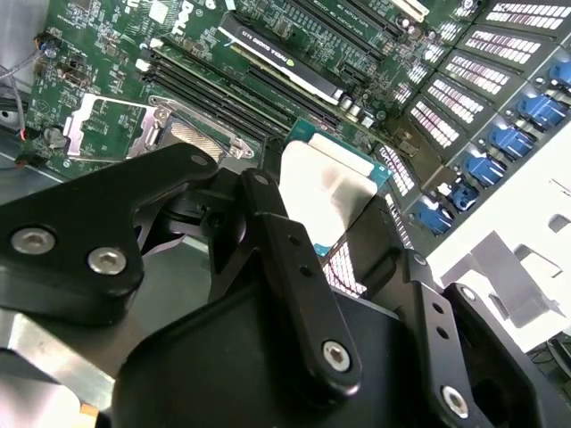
Under 8.9 cm from the camera, the spot at pixel (529,177)?

No.

Q: distance between the spot at pixel (33,23) and the spot at pixel (529,177) in cm?

37.2 cm.

dist the spot at pixel (467,290) to the spot at pixel (547,160) in cm?

9.5 cm.

